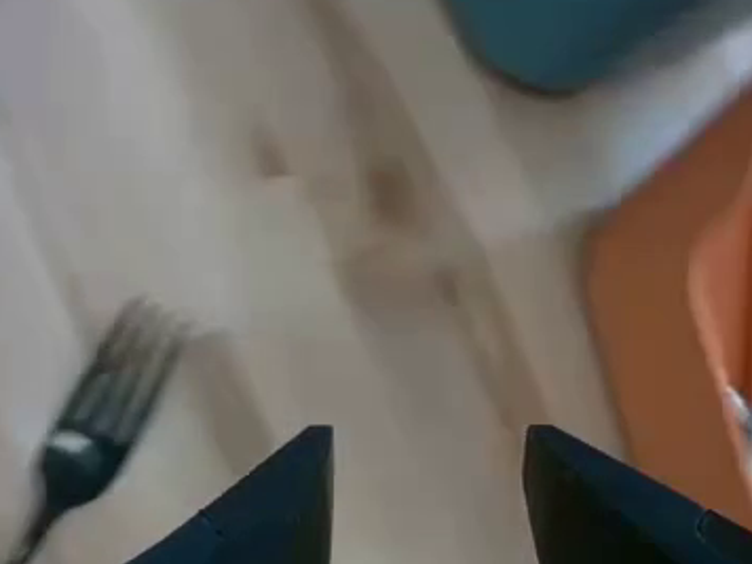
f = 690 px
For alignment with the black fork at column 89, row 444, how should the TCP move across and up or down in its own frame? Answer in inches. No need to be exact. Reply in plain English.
Move the gripper 4in to the left and 2in down.
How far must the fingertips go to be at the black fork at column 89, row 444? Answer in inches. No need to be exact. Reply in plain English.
That's about 6in.
